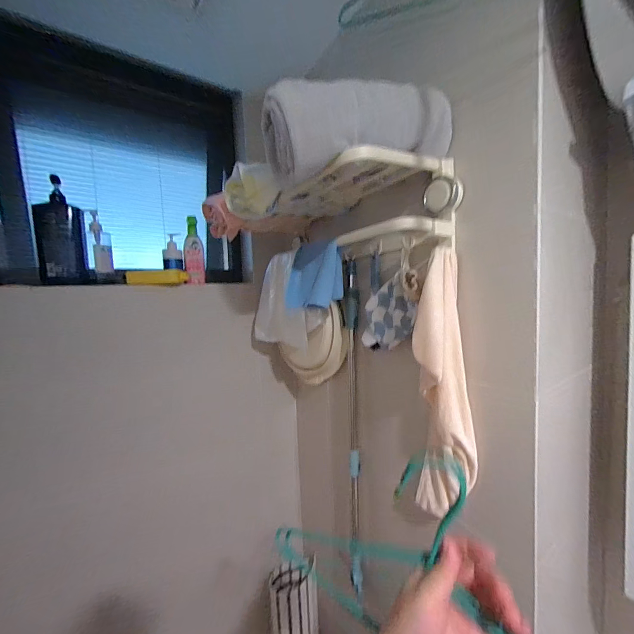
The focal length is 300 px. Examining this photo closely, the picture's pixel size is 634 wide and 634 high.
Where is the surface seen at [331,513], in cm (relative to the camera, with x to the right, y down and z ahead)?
(5.2, 71.4, 108.4)

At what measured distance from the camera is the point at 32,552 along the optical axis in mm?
808

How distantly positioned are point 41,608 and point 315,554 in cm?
84.4

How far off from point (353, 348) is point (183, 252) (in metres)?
0.666

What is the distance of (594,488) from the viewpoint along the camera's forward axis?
0.706 m

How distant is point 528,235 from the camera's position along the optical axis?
0.521 metres

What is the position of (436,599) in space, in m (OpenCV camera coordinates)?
(0.108, 0.256, 0.270)

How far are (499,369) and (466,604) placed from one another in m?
0.409

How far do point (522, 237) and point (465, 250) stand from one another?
0.090 m

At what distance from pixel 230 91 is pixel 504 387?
4.056 feet

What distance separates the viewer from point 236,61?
0.937m

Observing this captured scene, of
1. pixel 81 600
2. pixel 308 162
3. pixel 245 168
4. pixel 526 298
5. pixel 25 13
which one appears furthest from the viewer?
pixel 81 600

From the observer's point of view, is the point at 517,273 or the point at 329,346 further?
the point at 329,346

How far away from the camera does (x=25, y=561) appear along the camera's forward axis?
0.794 metres

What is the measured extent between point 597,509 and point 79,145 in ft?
5.701

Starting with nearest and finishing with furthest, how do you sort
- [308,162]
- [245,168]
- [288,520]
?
[308,162]
[245,168]
[288,520]

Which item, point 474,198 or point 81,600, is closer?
point 474,198

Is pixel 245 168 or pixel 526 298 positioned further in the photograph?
pixel 245 168

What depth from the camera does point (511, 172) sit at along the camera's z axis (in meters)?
0.520

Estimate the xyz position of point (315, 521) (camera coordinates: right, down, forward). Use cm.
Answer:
(-0.6, 80.0, 116.7)

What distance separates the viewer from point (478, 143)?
54.0cm

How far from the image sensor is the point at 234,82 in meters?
1.014

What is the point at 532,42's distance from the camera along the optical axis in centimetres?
45.8
